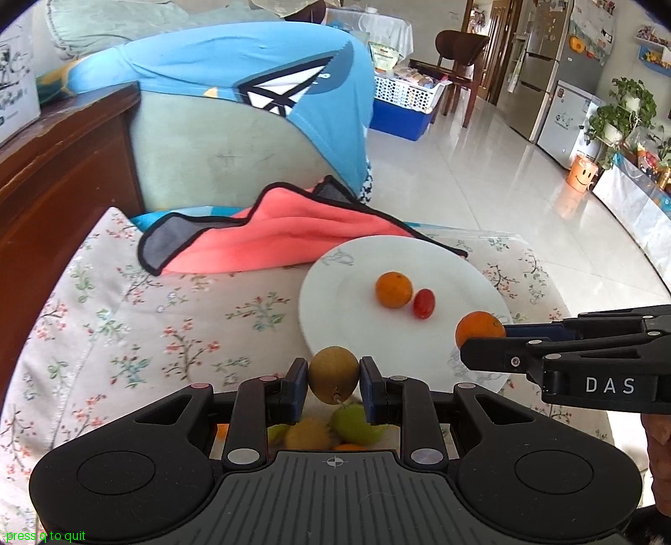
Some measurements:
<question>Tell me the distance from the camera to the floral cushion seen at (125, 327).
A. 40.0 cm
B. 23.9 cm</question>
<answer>B</answer>
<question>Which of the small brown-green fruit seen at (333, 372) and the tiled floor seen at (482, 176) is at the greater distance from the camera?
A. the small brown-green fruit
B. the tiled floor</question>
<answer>B</answer>
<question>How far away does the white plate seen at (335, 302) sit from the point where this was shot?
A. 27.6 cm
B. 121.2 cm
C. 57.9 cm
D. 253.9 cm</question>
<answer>A</answer>
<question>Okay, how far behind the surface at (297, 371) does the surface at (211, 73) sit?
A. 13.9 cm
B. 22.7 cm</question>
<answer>A</answer>
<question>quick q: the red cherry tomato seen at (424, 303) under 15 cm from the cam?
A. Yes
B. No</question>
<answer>B</answer>
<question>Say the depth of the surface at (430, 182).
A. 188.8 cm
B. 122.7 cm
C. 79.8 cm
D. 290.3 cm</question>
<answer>B</answer>
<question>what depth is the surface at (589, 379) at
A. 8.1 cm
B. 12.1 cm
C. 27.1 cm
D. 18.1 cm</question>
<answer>A</answer>
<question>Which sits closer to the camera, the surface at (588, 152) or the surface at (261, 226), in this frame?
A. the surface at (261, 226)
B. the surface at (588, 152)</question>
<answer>A</answer>
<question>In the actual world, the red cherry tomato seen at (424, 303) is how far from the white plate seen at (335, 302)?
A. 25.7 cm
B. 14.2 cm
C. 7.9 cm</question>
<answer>C</answer>
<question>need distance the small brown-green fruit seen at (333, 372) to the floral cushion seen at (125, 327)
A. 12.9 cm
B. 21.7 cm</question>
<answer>B</answer>
